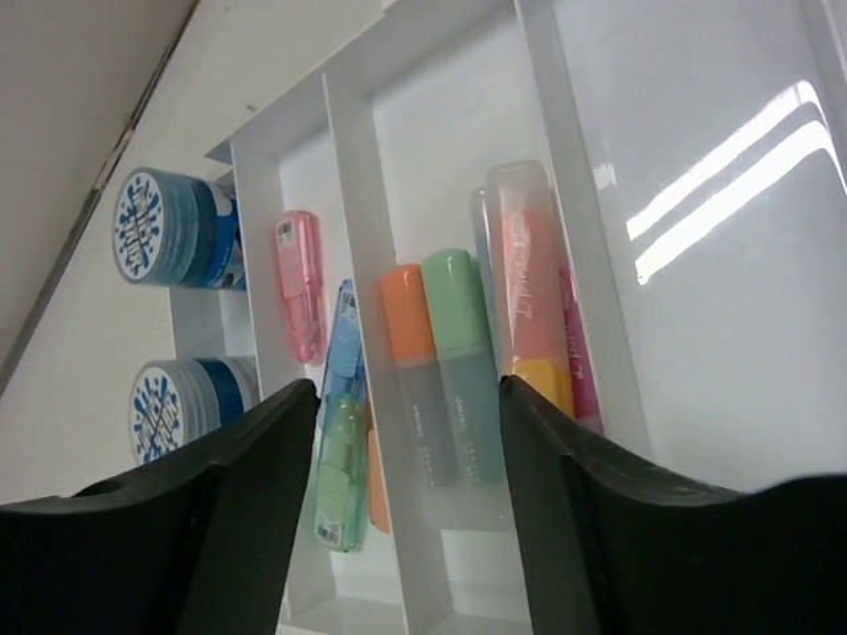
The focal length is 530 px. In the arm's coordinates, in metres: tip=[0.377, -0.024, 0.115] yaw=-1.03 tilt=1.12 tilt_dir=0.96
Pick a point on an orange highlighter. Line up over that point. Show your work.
Orange highlighter: pixel (524, 228)
Spot straight below the gripper: (543, 382)
Offset right in the picture ≈ 0.008 m, after correcting for the viewing angle (in raw pixels, the point is left of the landing spot)
Offset up in the picture ≈ 0.057 m
Picture right, in the arm's axes = (cos(yaw), sin(yaw)) = (cos(-1.03), sin(-1.03)) = (0.515, -0.857)
Picture up, in the arm's axes = (-sin(yaw), cos(yaw)) = (0.857, 0.515)
Move = offset right * picture right + offset up * picture up = 0.008 * (0.515, -0.857) + 0.057 * (0.857, 0.515) = (0.053, 0.022) m
New position = tip + move = (0.377, -0.024) + (0.053, 0.022) = (0.430, -0.002) m
Distance to move = sqrt(0.053^2 + 0.022^2) = 0.057 m
Lined up before moving (within 0.02 m)? 0.057 >= 0.02, so no
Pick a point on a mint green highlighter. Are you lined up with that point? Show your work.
Mint green highlighter: pixel (342, 466)
Spot straight below the gripper: (543, 382)
Offset right in the picture ≈ -0.105 m
Offset up in the picture ≈ -0.042 m
Picture right, in the arm's axes = (cos(yaw), sin(yaw)) = (cos(-1.03), sin(-1.03)) = (0.515, -0.857)
Picture up, in the arm's axes = (-sin(yaw), cos(yaw)) = (0.857, 0.515)
Move = offset right * picture right + offset up * picture up = -0.105 * (0.515, -0.857) + (-0.042) * (0.857, 0.515) = (-0.090, 0.068) m
New position = tip + move = (0.377, -0.024) + (-0.090, 0.068) = (0.287, 0.044) m
Distance to move = sqrt((-0.090)^2 + 0.068^2) = 0.113 m
Lined up (within 0.02 m)? 0.113 >= 0.02, so no
